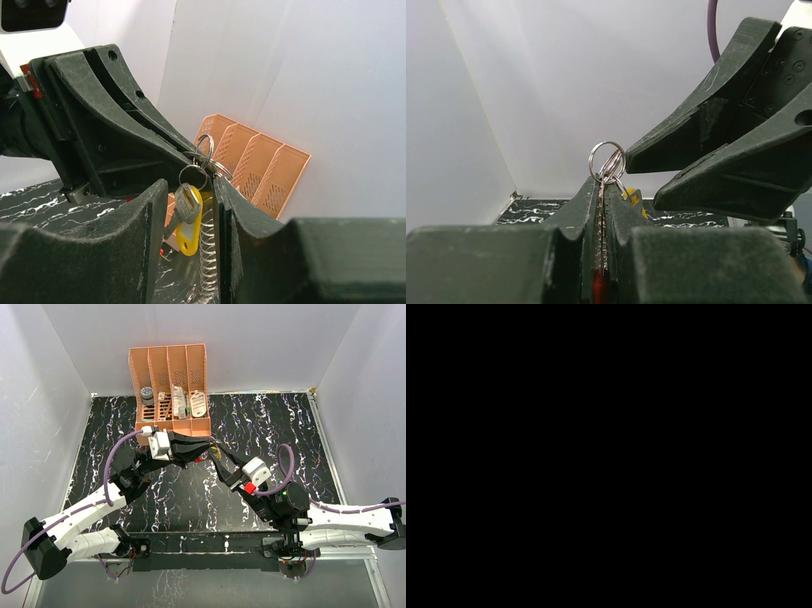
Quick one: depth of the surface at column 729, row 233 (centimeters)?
3.3cm

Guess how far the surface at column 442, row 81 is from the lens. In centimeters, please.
69.7cm

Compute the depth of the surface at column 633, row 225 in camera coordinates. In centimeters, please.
7.8cm

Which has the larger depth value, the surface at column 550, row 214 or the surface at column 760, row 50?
The surface at column 550, row 214

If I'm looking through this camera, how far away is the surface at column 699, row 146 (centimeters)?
16.4cm

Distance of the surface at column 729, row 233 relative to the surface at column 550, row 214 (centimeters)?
81.9cm

